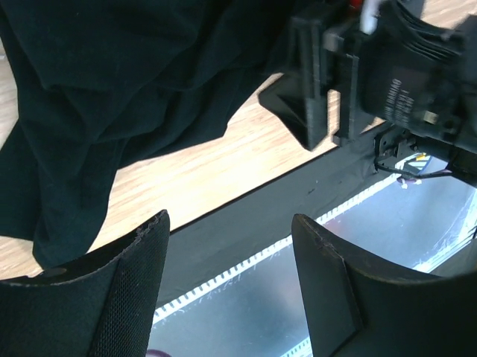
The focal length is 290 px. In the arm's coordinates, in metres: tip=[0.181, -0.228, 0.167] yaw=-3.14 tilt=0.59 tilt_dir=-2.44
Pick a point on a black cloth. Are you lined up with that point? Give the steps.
Black cloth: at (127, 82)
Where the gripper would land: (163, 135)
Gap right in the image ~ -0.028 m
Gap up in the image ~ 0.054 m
Image right, in the arm's axes = (cos(yaw), sin(yaw)) = (cos(-3.14), sin(-3.14)) = (-1.000, -0.002)
Image up, in the arm's axes = (-sin(yaw), cos(yaw)) = (0.002, -1.000)
Move = gap right * image right + gap up * image up = -0.028 * (-1.000, -0.002) + 0.054 * (0.002, -1.000) = (0.028, -0.054) m
Target = tip + move = (0.181, -0.228) + (0.028, -0.054) = (0.209, -0.282) m
Length of the move = sqrt(0.028**2 + (-0.054)**2) = 0.061 m
Lined up (within 0.02 m)? 0.061 >= 0.02, so no
